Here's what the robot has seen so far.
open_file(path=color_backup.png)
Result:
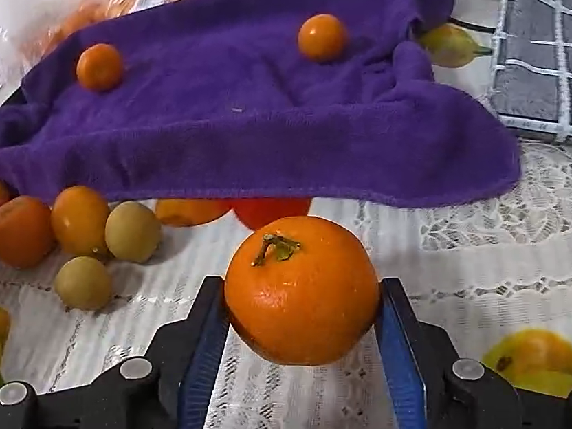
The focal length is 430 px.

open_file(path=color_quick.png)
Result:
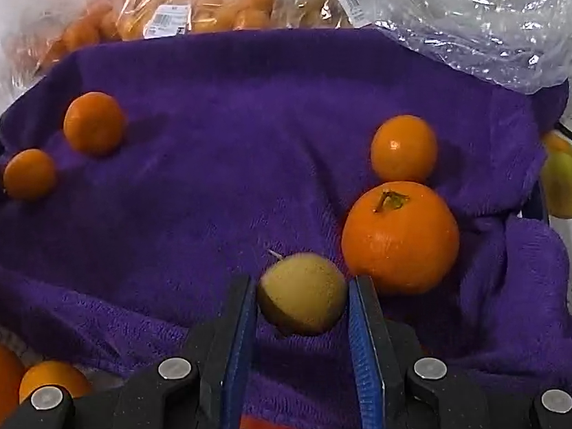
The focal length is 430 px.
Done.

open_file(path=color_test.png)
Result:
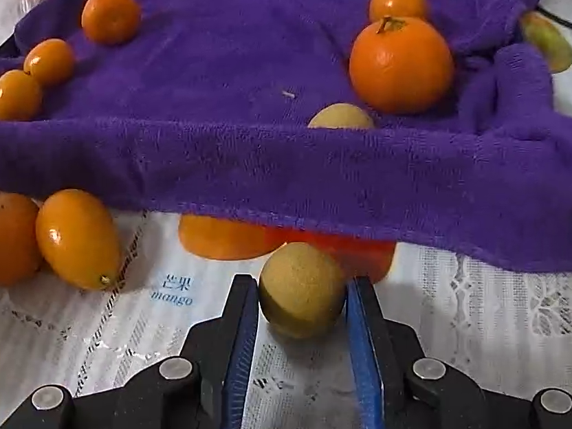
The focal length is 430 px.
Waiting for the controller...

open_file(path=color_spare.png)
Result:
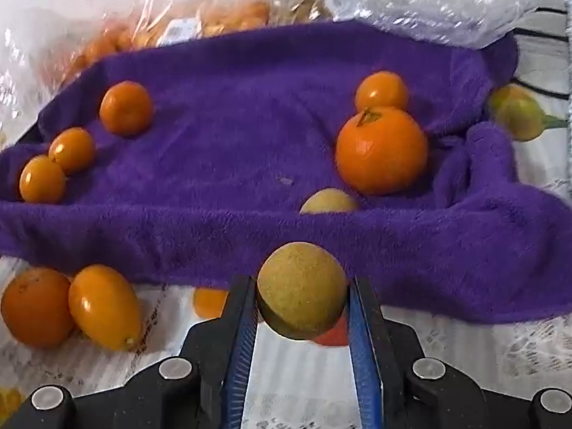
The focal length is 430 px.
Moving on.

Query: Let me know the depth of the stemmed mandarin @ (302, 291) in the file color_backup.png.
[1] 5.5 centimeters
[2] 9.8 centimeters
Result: 2
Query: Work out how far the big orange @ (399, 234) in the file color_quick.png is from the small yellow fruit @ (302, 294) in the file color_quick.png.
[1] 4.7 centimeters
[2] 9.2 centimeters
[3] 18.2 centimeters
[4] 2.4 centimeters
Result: 1
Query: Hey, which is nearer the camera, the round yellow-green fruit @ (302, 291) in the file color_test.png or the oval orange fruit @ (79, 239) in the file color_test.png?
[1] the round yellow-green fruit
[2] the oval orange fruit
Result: 1
